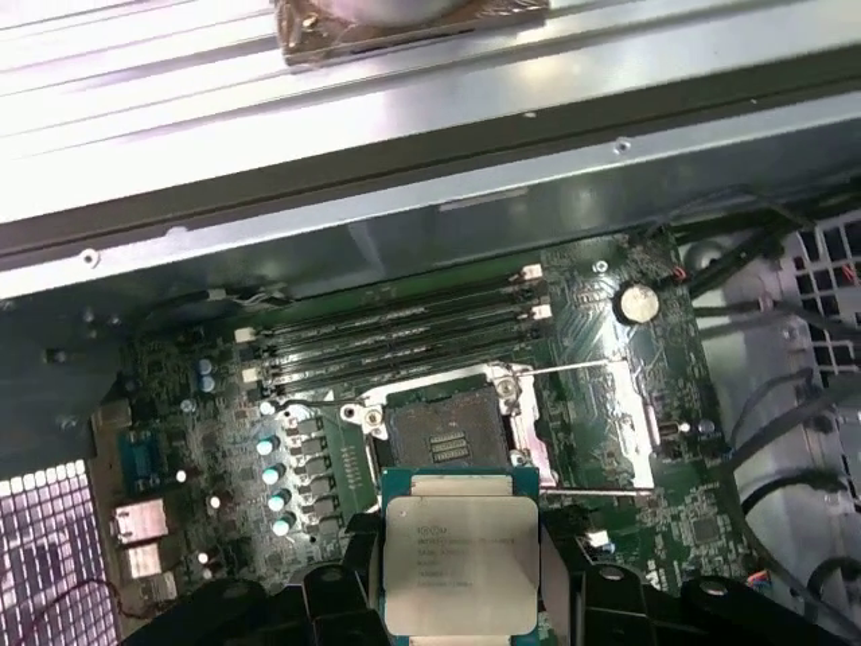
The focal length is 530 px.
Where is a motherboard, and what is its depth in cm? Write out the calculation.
Position in the image: (554, 360)
Edges: (164, 500), (715, 400)
Apparent span = √((715 − 164)² + (500 − 400)²) = 560 px
Real span ≈ 28.2 cm
Depth = focal length × real span / apparent span = 530 × 28.2 / 560 = 26.7 cm
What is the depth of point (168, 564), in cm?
25.6
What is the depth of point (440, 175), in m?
0.14
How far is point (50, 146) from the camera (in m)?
0.31
